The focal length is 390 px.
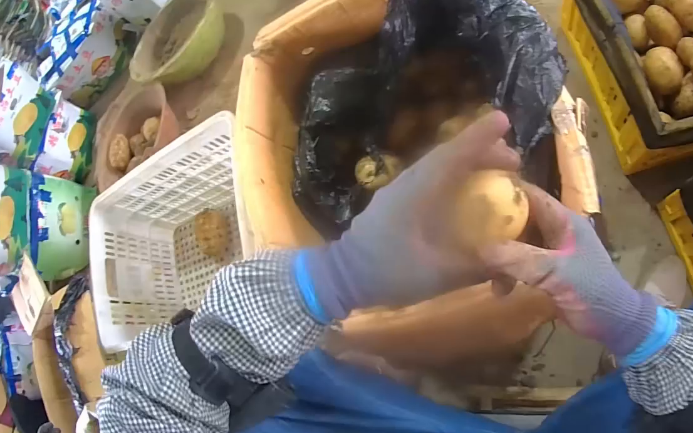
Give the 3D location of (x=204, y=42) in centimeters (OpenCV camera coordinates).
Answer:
(-47.4, -51.4, 105.6)

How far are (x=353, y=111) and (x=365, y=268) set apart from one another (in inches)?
16.75

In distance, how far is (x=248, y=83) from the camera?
1.852 ft

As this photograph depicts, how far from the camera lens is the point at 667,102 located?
1.728 feet

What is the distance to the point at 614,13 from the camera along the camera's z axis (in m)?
0.48

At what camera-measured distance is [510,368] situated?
24.94 inches

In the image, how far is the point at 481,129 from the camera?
0.22 metres

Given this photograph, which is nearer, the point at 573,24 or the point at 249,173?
the point at 249,173

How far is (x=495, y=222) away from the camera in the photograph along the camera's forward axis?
22.7 cm

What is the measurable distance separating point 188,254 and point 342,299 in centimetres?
89.9

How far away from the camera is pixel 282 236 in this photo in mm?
513

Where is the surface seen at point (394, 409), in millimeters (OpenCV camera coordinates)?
(42, 219, 400)

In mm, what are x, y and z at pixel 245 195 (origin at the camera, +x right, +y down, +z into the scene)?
(-141, -27, 518)

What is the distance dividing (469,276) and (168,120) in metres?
1.04

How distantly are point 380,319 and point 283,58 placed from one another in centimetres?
45.5

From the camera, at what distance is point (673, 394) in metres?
0.17

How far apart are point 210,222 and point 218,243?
2.18 inches

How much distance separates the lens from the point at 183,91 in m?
1.22

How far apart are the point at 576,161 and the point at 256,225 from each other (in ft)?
1.28
